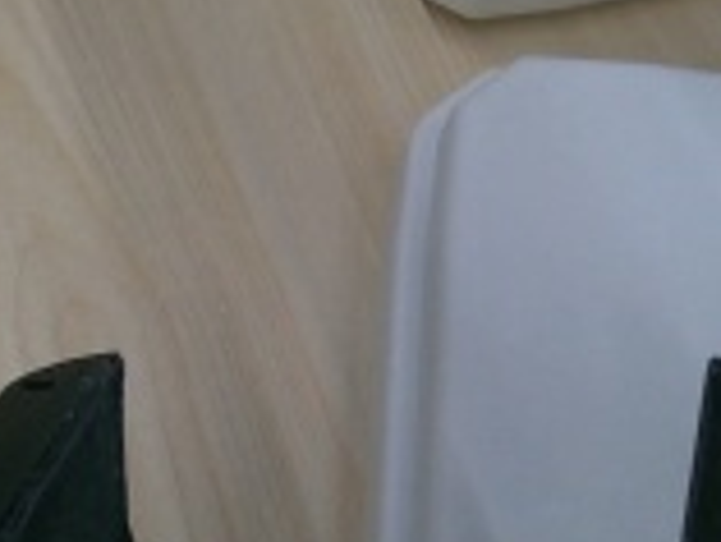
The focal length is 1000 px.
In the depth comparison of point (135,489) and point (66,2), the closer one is point (135,489).
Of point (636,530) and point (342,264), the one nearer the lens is point (636,530).
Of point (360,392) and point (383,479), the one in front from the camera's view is point (383,479).
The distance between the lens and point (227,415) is 6.5 inches.
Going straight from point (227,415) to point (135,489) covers 0.8 inches.
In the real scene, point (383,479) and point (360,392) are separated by 1.0 inches, point to point.
